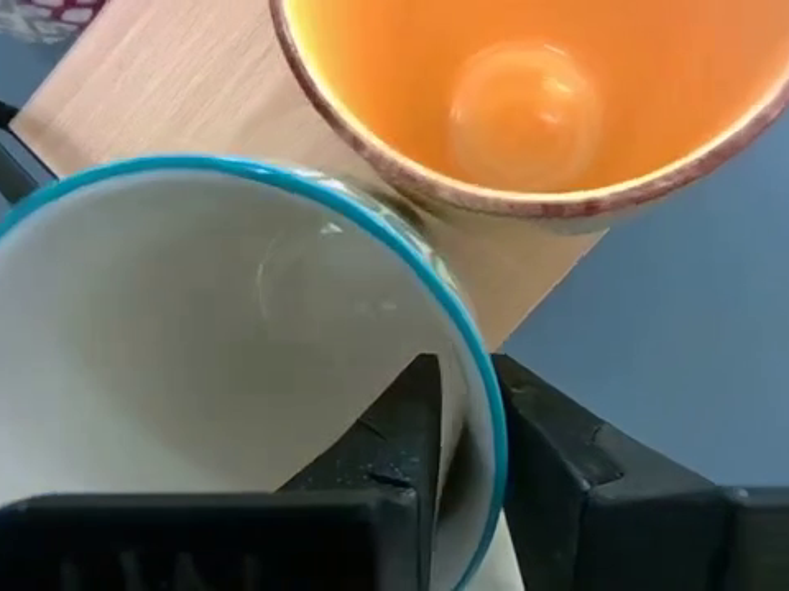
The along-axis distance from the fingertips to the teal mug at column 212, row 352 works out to 3cm.
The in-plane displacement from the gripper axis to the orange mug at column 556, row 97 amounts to 3cm to the right and 6cm up.
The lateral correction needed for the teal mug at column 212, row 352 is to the left.
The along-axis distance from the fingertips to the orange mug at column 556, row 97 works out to 10cm.
